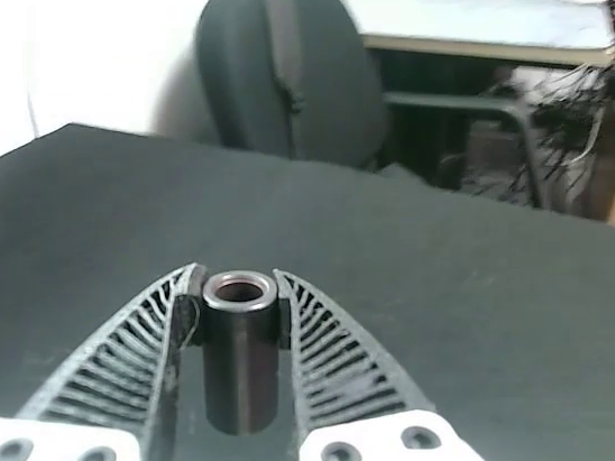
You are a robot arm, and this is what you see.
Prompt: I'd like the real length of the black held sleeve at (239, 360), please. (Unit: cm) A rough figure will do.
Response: 4 centimetres

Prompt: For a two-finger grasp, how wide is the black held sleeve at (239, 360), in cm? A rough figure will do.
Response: 2 centimetres

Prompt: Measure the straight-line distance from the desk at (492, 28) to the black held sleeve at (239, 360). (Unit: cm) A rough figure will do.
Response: 107 centimetres

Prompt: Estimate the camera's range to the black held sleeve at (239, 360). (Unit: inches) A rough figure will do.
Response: 5 inches

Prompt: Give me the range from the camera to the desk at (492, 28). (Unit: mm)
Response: 1013 millimetres

